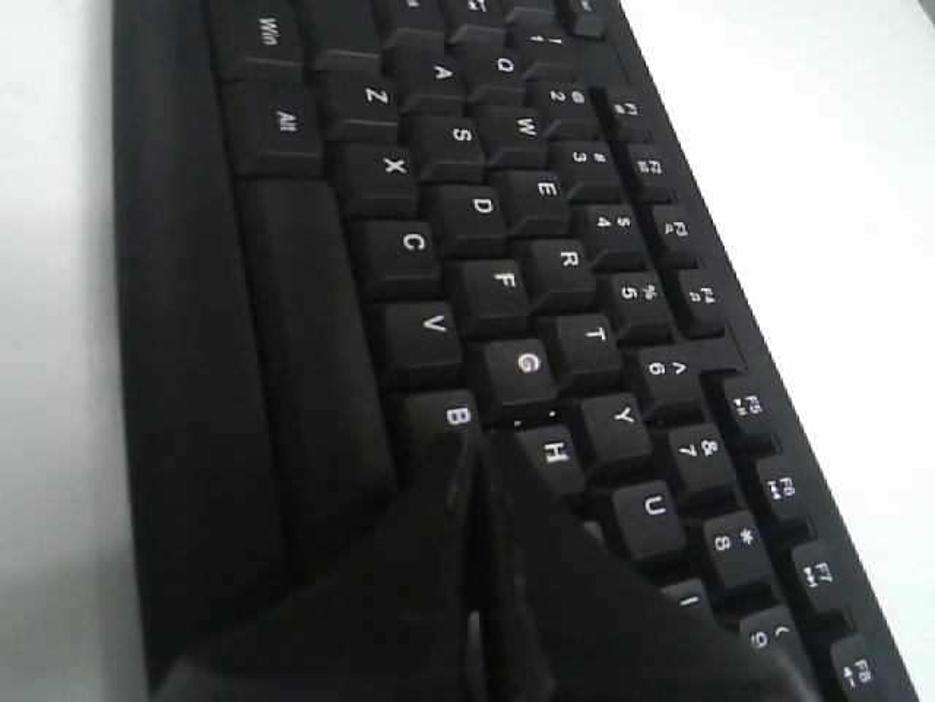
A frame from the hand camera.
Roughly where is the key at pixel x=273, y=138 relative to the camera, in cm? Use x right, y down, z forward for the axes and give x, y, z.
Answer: (-3.8, -3.7, 14.5)
